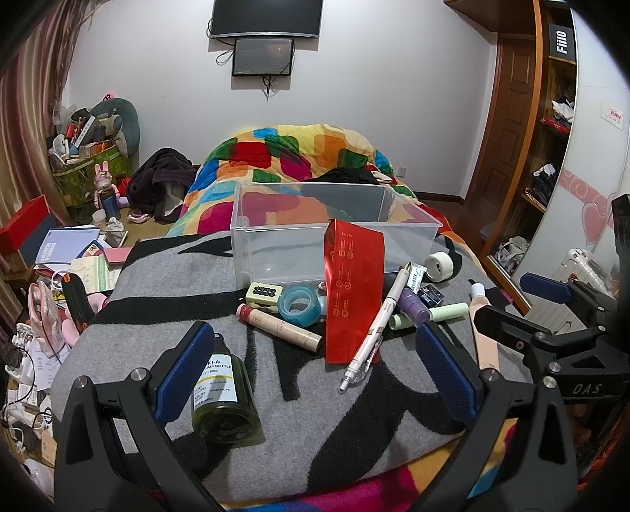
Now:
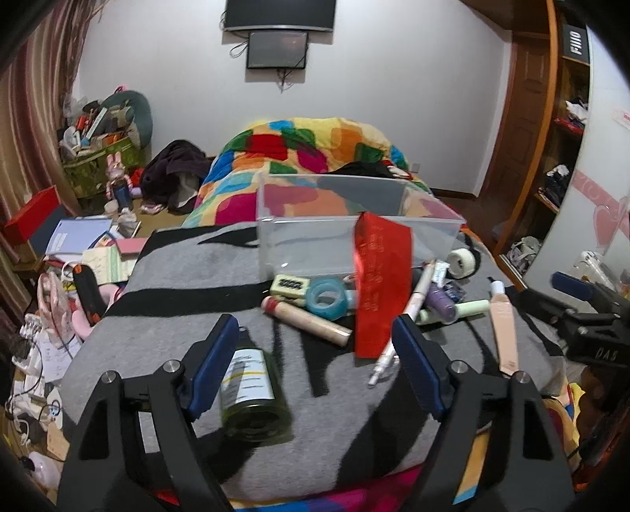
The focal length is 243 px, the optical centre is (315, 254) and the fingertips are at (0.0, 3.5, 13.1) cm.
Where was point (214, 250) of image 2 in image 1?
[194, 259]
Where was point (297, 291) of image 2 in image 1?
[270, 298]
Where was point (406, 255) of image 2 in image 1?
[378, 261]
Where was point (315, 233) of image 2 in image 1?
[293, 241]
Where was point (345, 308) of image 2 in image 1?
[317, 314]
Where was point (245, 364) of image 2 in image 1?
[214, 369]
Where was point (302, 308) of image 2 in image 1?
[275, 315]
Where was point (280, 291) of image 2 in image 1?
[254, 298]
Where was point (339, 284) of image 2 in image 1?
[311, 291]
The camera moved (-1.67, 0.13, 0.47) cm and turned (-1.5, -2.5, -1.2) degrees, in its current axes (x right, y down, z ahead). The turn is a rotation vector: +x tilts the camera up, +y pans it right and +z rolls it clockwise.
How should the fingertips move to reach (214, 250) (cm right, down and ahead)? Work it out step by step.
In image 1: (194, 259)
Lens distortion: small
Without the rotation = (194, 259) rotated by (1.5, 2.5, 1.2) degrees = (207, 250)
Parallax in x = 207 - 214 = -7 px, too small to triangulate
Depth by eye ~ 28.0 cm
Right of the camera ~ -12.4 cm
Down from the camera ~ -0.5 cm
Offset = (right, down, depth) - fingertips = (-12.4, -0.5, 28.0) - (0.0, 3.5, 13.1) = (-12.4, -4.0, 14.9) cm
If I closed now, would that point be between the fingertips? no
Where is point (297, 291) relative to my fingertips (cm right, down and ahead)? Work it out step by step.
In image 1: (270, 298)
Lens distortion: small
Without the rotation = (270, 298) rotated by (1.5, 2.5, 1.2) degrees = (280, 290)
Parallax in x = 280 - 297 = -17 px
Pixels from centre = 280 - 315 = -35 px
Depth = (focal length * move right - pixels from centre * move ahead) / parallax = (243 * (-1.67) - (-35) * 0.47) / (-17) = (-405.81 - (-16.45)) / (-17) = -389.36 / (-17) = 22.9 cm
Right of the camera = (x - centre x) * depth / focal length = (297 - 315) * 22.9 / 243 = -1.7 cm
Down from the camera = (y - centre y) * depth / focal length = (291 - 254) * 22.9 / 243 = 3.5 cm
Offset = (right, down, depth) - fingertips = (-1.7, 3.5, 22.9) - (0.0, 3.5, 13.1) = (-1.7, 0.0, 9.8) cm
If I closed now, would that point be between the fingertips? no
